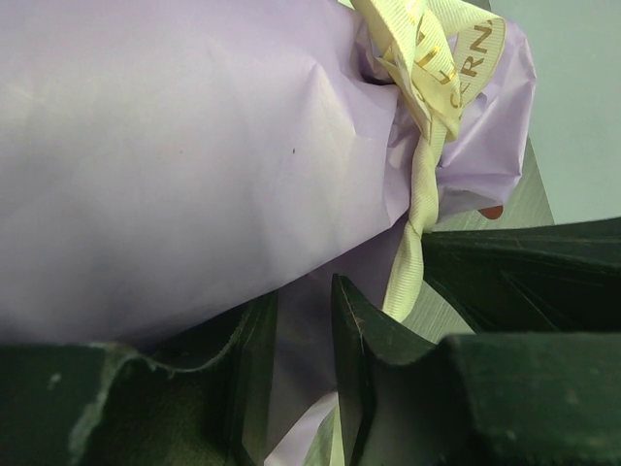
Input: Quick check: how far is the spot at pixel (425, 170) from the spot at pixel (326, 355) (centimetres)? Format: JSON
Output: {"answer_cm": 7.8}
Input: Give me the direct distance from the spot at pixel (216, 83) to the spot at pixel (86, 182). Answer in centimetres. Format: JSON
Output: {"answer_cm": 3.4}
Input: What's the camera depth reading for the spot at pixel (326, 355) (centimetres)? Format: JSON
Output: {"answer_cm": 14.6}
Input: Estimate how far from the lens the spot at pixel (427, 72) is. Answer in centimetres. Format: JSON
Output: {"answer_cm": 12.3}
